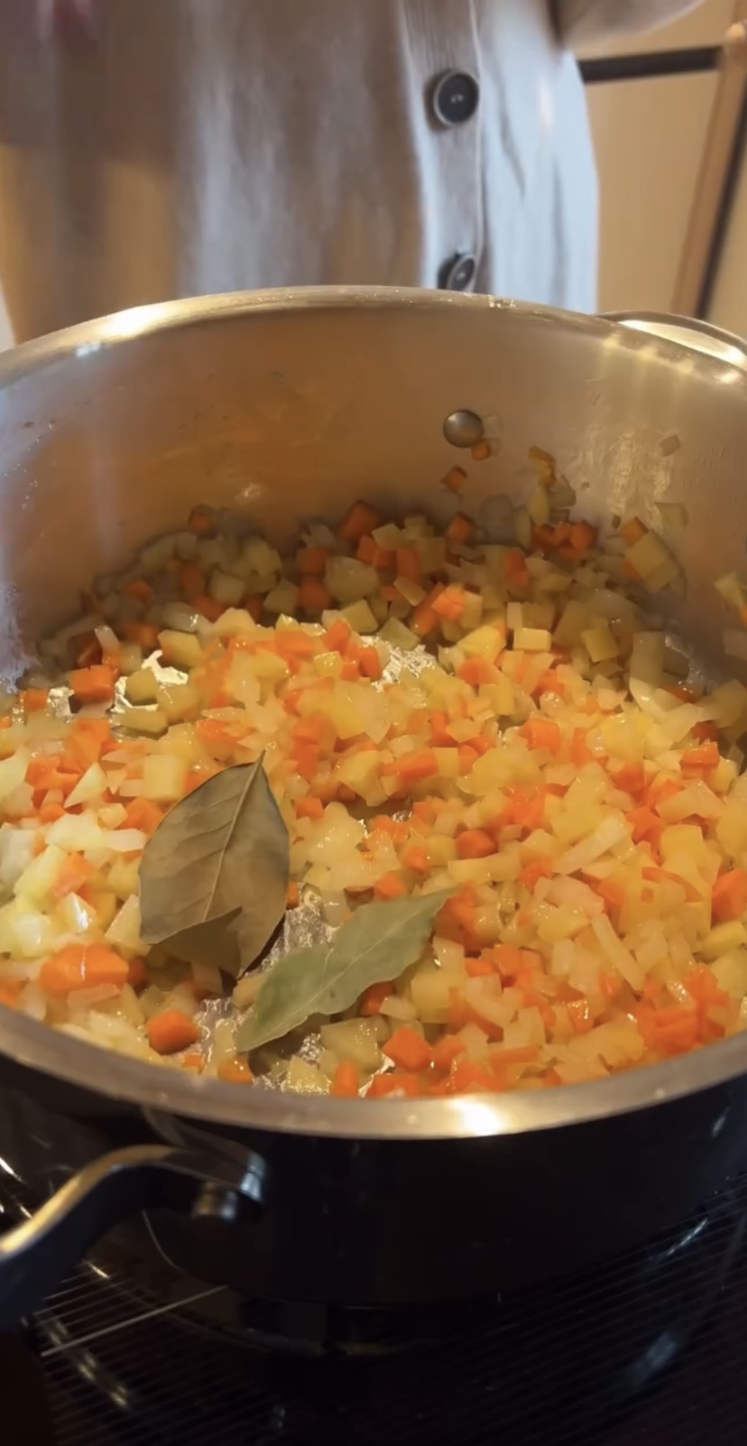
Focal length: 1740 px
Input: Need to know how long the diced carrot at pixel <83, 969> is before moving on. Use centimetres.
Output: 1.9cm
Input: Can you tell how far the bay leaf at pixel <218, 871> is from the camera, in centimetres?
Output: 38.3cm
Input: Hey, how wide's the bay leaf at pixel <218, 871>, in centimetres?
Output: 3.2cm
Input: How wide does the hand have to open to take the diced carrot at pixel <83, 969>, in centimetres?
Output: 0.9cm
